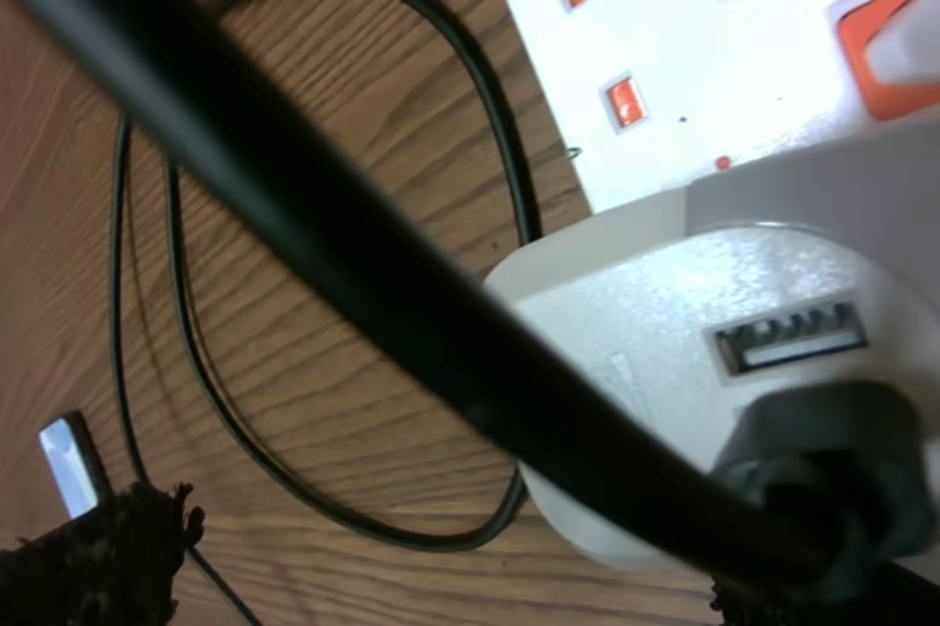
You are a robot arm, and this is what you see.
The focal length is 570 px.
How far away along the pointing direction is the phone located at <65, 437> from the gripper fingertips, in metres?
0.220 metres
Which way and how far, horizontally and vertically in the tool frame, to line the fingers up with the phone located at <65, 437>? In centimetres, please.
left by 25.5 centimetres / down by 15.3 centimetres
